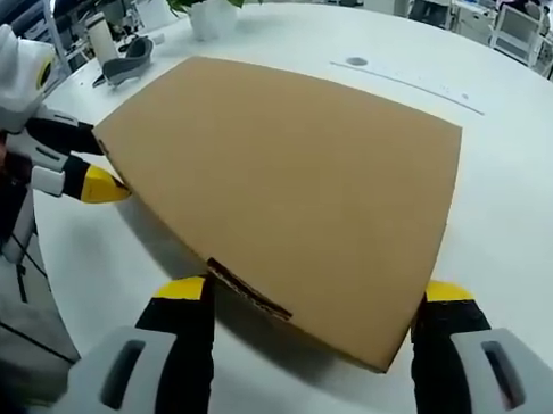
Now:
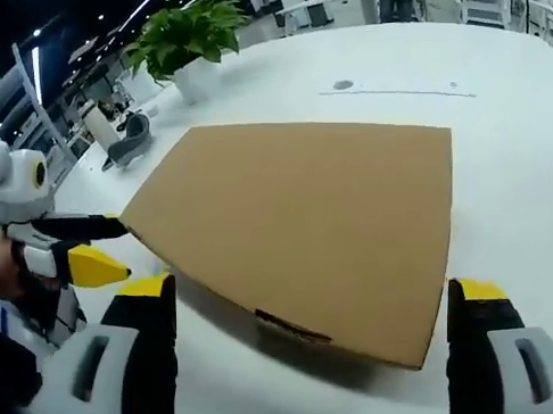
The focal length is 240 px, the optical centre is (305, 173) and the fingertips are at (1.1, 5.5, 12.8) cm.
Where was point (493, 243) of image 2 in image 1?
[473, 262]
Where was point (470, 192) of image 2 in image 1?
[461, 205]
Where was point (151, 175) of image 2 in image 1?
[138, 93]
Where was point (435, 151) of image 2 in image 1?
[444, 144]
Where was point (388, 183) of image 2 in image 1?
[390, 159]
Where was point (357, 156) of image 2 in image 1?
[363, 122]
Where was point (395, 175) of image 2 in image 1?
[399, 153]
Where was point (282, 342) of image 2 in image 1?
[233, 304]
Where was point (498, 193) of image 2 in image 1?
[487, 214]
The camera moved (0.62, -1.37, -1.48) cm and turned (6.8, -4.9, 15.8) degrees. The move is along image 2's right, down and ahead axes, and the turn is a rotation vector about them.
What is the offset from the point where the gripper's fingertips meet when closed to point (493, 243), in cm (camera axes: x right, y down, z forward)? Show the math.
In image 1: (473, 262)
Lens distortion: too large to triangulate
Depth by eye ≈ 16.3 cm
Right of the camera ≈ 17.1 cm
Down from the camera ≈ 6.5 cm
From the fingertips = (right, down, depth) − fingertips = (17.1, 6.5, 16.3) − (1.1, 5.5, 12.8) = (16.0, 1.0, 3.5) cm
Is that point where the fingertips would close? no
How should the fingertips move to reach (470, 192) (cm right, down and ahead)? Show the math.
In image 1: (461, 205)
Lens distortion: too large to triangulate
Depth by eye ≈ 20.9 cm
Right of the camera ≈ 17.3 cm
Down from the camera ≈ 2.1 cm
From the fingertips = (right, down, depth) − fingertips = (17.3, 2.1, 20.9) − (1.1, 5.5, 12.8) = (16.2, -3.4, 8.1) cm
Is that point where the fingertips would close? no
